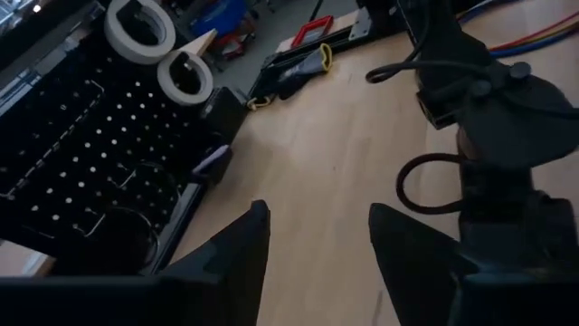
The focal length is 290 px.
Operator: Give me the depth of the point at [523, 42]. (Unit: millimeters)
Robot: 425 millimeters
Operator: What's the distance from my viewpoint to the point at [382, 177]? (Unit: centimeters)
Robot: 43.4 centimeters
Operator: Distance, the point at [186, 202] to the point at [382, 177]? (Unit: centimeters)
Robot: 43.5 centimeters
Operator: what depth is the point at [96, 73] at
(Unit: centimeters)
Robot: 53.7 centimeters
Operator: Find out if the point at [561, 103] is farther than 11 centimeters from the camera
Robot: yes
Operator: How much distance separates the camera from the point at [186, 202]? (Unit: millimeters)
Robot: 655 millimeters
